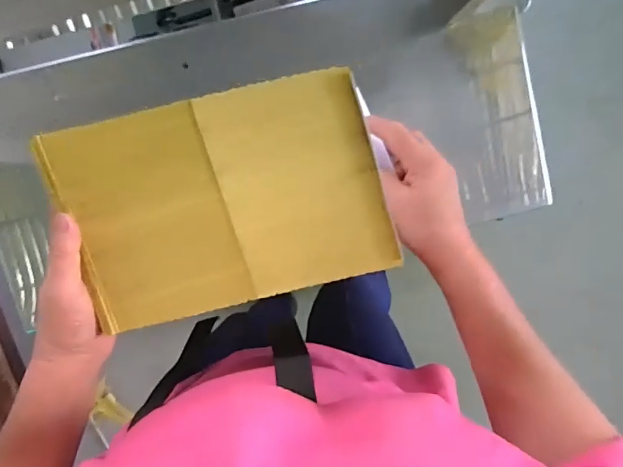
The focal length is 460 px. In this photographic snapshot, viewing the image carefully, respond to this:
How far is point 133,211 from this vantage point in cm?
36.1

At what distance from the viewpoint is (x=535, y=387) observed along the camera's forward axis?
34.8cm

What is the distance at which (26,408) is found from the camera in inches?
13.46

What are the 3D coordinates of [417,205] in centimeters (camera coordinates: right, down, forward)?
(8.6, -2.3, 37.6)

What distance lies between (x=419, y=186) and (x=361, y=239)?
69 mm

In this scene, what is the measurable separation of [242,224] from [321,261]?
0.068m

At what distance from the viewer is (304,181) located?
356mm

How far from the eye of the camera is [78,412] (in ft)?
1.194

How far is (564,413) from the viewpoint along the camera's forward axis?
1.115 ft

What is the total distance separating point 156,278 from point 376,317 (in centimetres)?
36.4

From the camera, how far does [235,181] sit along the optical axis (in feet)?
1.165

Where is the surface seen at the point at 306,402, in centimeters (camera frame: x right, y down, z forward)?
(-0.4, 11.7, 32.0)

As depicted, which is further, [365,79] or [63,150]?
[365,79]

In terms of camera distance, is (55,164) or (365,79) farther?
(365,79)

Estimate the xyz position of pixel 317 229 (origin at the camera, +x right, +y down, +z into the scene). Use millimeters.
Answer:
(5, -4, 361)

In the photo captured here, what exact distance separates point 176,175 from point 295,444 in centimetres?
21.3

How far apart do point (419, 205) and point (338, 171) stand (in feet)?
0.244

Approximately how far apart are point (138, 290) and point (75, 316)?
49 mm

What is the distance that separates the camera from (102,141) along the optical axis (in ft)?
1.152

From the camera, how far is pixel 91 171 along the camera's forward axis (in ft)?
1.165
